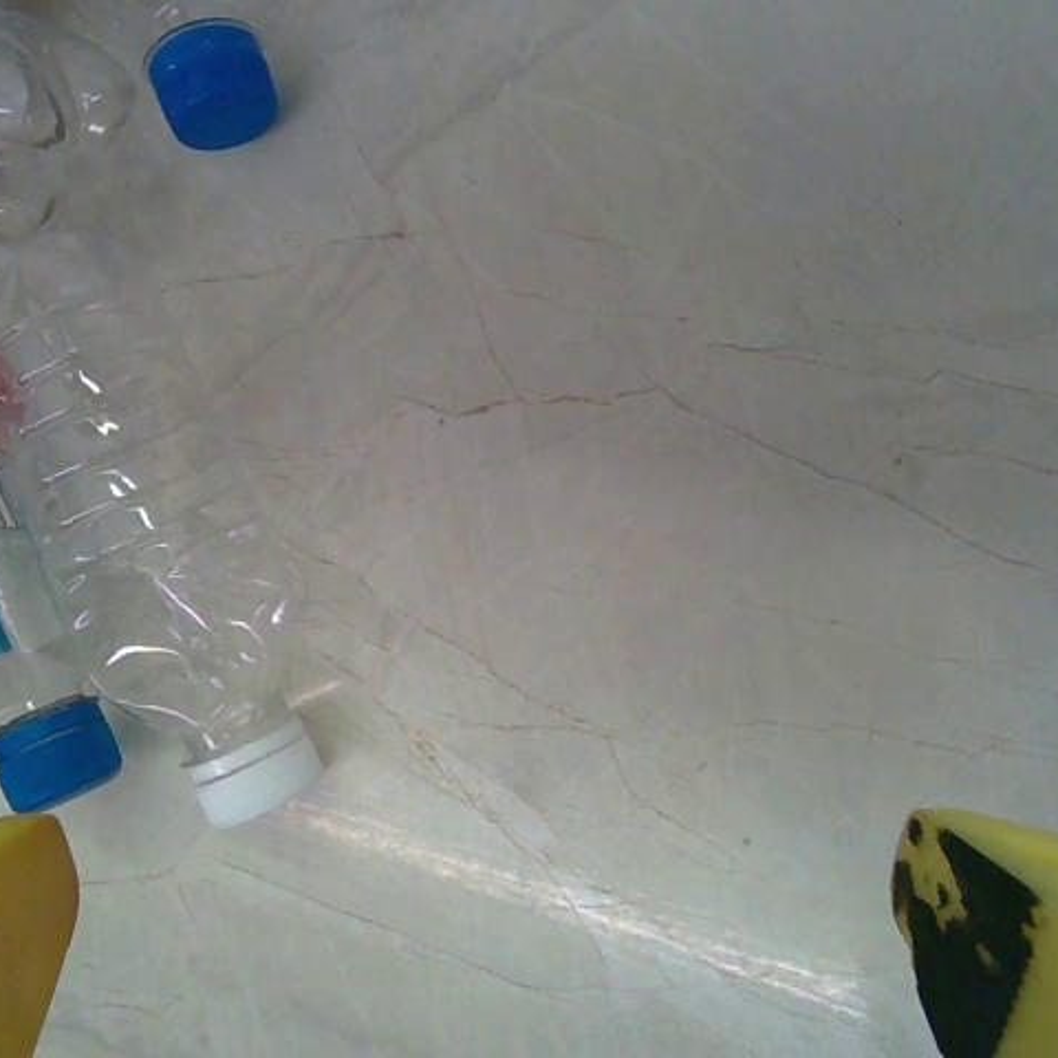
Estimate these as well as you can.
### In image coordinates where y increases downward, which object has the bigger y value: the white cap at pixel (265, 772) or the blue cap at pixel (210, 76)?
The white cap.

### To hold on to the white cap at pixel (265, 772) for as long as possible while panning, which way should the camera go, right or left?
Left.

### If the picture were mirrored top-to-bottom, would the blue cap at pixel (210, 76) then sit nearer the bottom edge than the white cap at pixel (265, 772)?
Yes.

